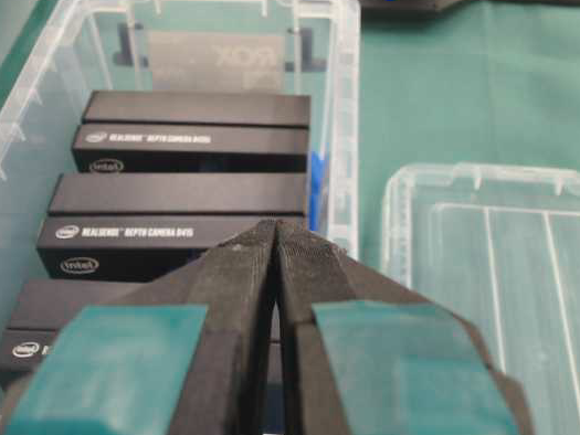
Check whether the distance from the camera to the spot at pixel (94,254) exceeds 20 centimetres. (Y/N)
Y
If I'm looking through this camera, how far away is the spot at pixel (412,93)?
About 63.0 centimetres
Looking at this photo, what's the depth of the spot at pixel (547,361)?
About 44.6 centimetres
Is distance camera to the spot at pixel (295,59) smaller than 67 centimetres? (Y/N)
Y
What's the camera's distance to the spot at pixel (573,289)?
About 48.4 centimetres
